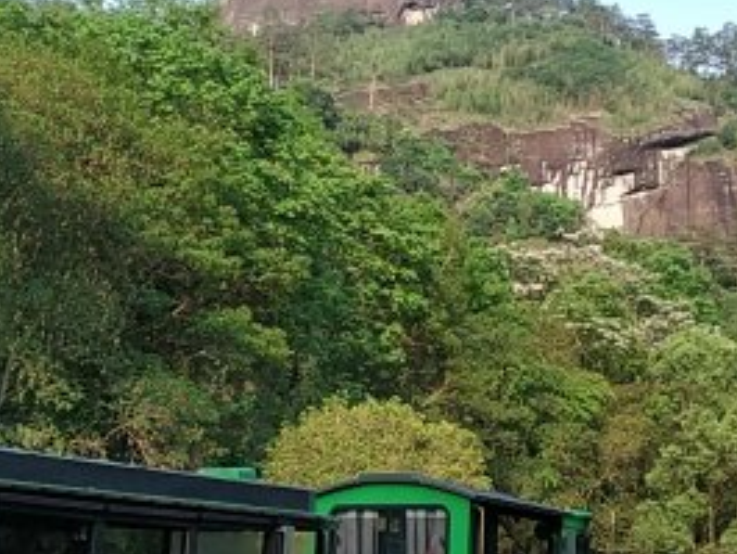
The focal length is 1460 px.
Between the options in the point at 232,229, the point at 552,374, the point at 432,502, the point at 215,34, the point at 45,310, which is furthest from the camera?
the point at 552,374

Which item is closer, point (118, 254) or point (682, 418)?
point (118, 254)

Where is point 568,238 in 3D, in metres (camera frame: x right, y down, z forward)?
(9.81, -1.90, 71.60)

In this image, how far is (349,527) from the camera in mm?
12864

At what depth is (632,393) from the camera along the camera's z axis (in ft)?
179

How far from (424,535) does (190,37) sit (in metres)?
27.1

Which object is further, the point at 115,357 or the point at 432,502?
the point at 115,357

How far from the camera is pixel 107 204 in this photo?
2889cm

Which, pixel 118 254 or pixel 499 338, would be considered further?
pixel 499 338

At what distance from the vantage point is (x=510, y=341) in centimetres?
4762

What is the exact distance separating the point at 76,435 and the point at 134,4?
14.9 meters

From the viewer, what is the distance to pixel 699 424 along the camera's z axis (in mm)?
52348

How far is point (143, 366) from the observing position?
101ft

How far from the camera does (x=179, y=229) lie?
31626 mm

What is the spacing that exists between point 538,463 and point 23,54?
24.4 metres

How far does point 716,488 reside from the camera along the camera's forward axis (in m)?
53.5

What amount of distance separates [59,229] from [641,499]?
31.1 metres

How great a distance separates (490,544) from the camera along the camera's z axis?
12379 mm

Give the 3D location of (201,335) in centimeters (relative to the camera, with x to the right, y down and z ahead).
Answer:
(-370, 130, 3260)

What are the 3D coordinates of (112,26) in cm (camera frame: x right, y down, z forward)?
(-625, -611, 3638)

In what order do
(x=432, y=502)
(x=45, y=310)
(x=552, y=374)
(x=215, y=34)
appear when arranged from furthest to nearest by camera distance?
1. (x=552, y=374)
2. (x=215, y=34)
3. (x=45, y=310)
4. (x=432, y=502)

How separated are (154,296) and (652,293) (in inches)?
1451

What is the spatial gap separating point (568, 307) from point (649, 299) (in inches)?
292
